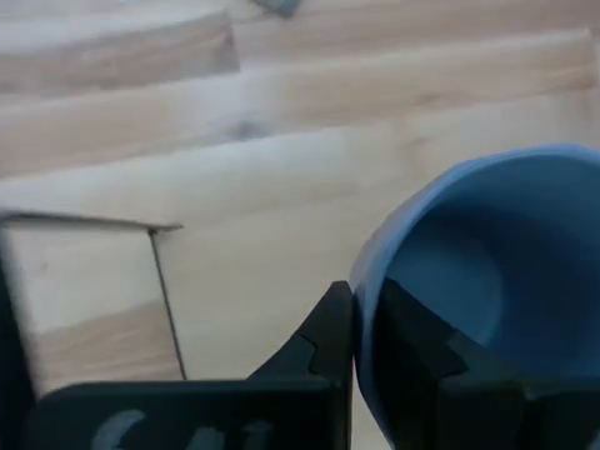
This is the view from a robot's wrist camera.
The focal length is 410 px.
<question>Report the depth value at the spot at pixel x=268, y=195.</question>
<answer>26.5 centimetres.</answer>
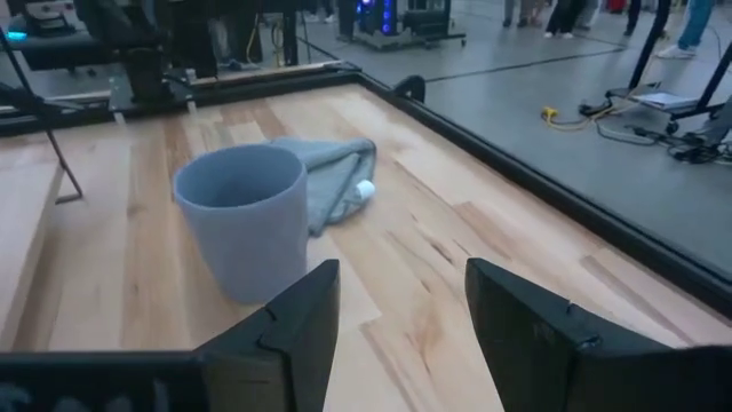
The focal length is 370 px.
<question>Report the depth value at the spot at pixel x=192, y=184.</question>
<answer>26.6 centimetres.</answer>
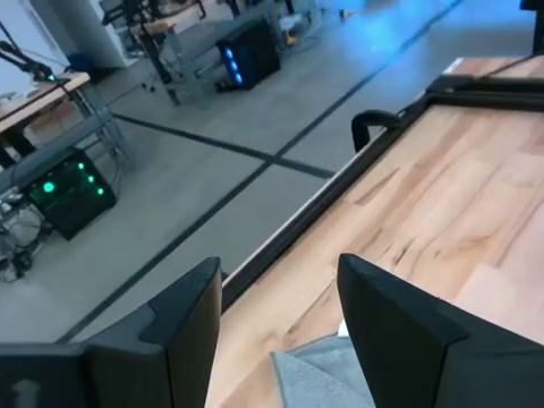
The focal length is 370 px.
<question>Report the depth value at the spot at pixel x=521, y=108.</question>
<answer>64.4 centimetres.</answer>
